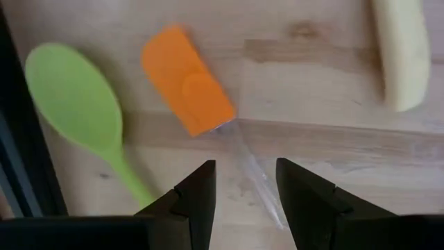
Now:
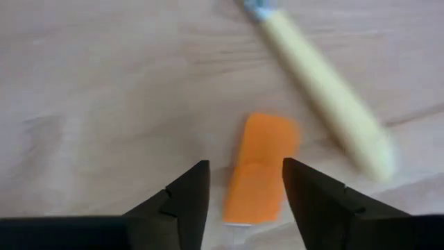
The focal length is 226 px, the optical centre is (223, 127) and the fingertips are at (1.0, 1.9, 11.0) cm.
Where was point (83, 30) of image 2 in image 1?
out of view
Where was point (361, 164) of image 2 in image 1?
[391, 89]
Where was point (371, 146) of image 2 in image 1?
[411, 67]
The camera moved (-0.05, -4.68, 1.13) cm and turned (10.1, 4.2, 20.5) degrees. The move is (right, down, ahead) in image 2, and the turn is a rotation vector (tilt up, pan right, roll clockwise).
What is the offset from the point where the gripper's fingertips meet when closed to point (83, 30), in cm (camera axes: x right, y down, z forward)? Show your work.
In image 1: out of view, so can't triangulate
Estimated depth ≈ 9.4 cm
Right of the camera = (x − centre x) × depth / focal length = (83 − 223) × 9.4 / 226 = -5.8 cm
Down from the camera = (y − centre y) × depth / focal length = (30 − 127) × 9.4 / 226 = -4.0 cm
From the fingertips = (right, down, depth) − fingertips = (-5.8, -4.0, 9.4) − (1.0, 1.9, 11.0) = (-6.8, -5.9, -1.6) cm
Between the fingers? no
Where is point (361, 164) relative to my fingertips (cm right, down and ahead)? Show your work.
In image 1: (391, 89)
Lens distortion: small
With the camera's turn undone = (391, 89) rotated by (-10.1, -4.2, -20.5) degrees = (347, 80)
Parallax in y = 80 − 164 = -84 px
Pixels from centre = 80 − 127 = -47 px
Depth = (focal length × move down − pixels from centre × move ahead) / parallax = (226 × (-4.68) − (-47) × 1.13) / (-84) = (-1057.68 − (-53.11)) / (-84) = -1004.57 / (-84) = 12.0 cm
Right of the camera = (x − centre x) × depth / focal length = (361 − 223) × 12.0 / 226 = 7.3 cm
Down from the camera = (y − centre y) × depth / focal length = (164 − 127) × 12.0 / 226 = 2.0 cm
From the fingertips = (right, down, depth) − fingertips = (7.3, 2.0, 12.0) − (1.0, 1.9, 11.0) = (6.3, 0.1, 1.0) cm
Between the fingers? no
